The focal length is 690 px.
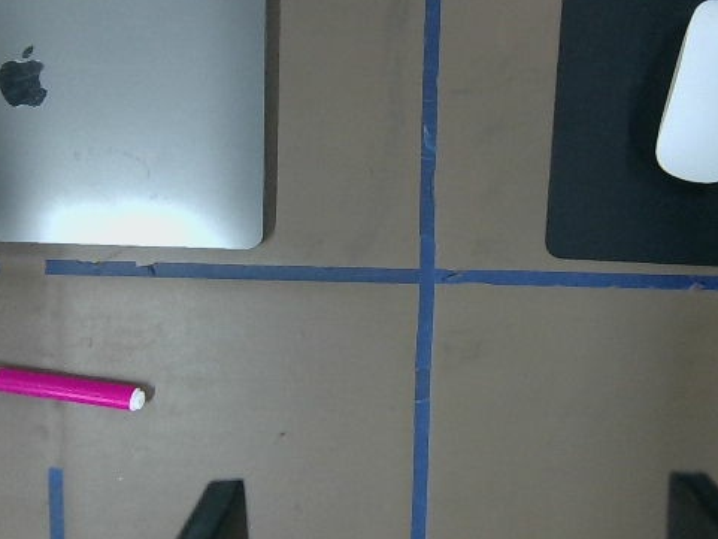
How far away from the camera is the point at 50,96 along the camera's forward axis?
0.448 m

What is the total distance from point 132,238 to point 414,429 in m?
0.224

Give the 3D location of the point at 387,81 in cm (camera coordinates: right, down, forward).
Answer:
(1.8, -12.0, 44.0)

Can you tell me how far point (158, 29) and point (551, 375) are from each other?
0.338 metres

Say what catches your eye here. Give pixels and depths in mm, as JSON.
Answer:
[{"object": "pen", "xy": [42, 384], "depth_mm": 471}, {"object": "mouse", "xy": [715, 90], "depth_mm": 408}, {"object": "notebook", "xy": [87, 79], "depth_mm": 445}]

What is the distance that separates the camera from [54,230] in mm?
459

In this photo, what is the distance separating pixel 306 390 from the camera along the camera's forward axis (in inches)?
18.54

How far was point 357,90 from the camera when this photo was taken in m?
0.442

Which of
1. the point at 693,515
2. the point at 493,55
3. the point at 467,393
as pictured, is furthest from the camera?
the point at 467,393

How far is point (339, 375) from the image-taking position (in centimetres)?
46.8

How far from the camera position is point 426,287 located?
0.457 meters

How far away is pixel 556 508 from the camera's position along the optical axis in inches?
18.61

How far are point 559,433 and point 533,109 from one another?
0.710 ft

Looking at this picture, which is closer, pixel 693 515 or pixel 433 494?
pixel 693 515

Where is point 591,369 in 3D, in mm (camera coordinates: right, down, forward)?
(155, 67, 458)

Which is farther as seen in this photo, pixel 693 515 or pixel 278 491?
pixel 278 491

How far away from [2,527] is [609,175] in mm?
474

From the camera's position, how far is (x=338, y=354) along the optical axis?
466 mm
